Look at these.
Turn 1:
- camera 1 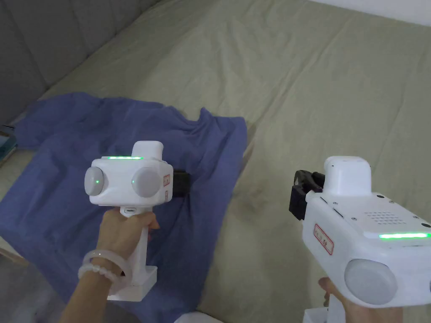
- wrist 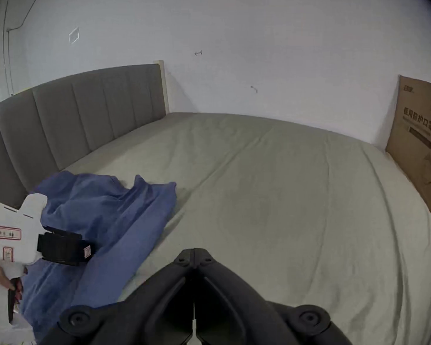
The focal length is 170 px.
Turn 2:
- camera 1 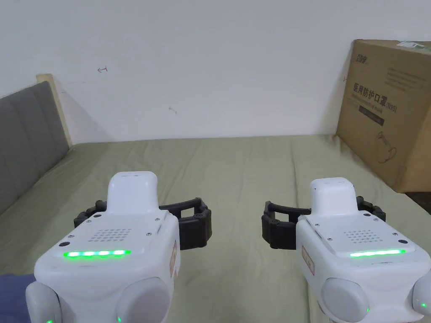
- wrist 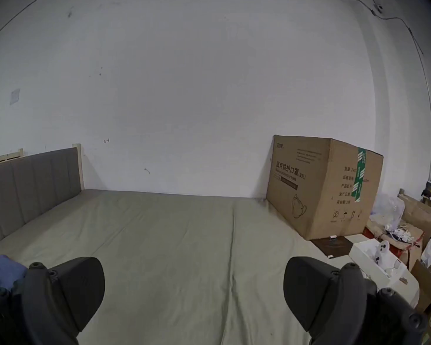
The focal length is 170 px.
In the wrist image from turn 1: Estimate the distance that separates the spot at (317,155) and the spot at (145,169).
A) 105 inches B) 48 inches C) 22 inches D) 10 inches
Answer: C)
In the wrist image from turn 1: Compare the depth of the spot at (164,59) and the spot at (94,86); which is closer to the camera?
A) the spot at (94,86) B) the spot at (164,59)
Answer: A)
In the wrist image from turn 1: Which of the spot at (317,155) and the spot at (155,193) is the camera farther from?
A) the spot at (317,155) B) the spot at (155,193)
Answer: A)
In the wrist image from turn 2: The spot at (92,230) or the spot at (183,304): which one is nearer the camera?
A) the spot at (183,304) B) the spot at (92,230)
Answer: A)
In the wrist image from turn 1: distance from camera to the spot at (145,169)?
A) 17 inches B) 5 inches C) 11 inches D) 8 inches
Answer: A)
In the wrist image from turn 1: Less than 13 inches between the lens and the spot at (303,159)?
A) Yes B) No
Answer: B)
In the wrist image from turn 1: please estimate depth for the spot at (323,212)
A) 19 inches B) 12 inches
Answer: B)
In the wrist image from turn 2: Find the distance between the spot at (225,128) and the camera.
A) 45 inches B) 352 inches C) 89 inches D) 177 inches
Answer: A)
